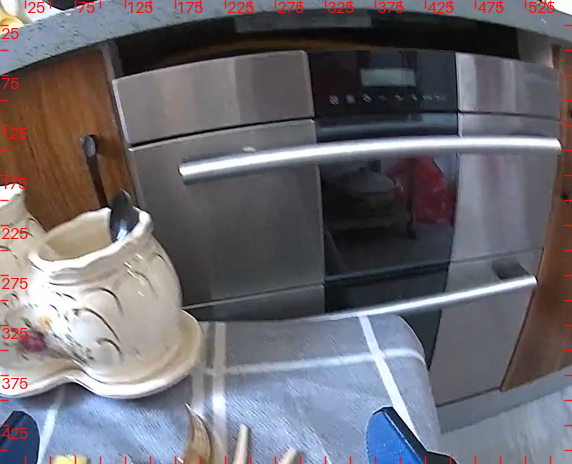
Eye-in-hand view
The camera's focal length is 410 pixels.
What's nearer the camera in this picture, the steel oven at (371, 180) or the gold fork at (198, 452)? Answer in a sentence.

Of the steel oven at (371, 180) and the gold fork at (198, 452), nearest the camera position is the gold fork.

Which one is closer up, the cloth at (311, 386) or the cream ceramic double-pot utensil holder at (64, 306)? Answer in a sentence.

Of the two, the cloth at (311, 386) and the cream ceramic double-pot utensil holder at (64, 306), the one nearest the camera is the cream ceramic double-pot utensil holder.

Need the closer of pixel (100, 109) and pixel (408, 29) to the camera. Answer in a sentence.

Checking pixel (100, 109) against pixel (408, 29), the one with less depth is pixel (100, 109).

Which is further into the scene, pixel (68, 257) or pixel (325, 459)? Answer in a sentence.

Checking pixel (68, 257) against pixel (325, 459), the farther from the camera turns out to be pixel (68, 257).

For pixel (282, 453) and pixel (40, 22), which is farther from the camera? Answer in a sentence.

Measured from the camera, the farther of pixel (282, 453) and pixel (40, 22) is pixel (40, 22).

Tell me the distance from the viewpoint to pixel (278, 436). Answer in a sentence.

The depth of pixel (278, 436) is 22.7 cm.

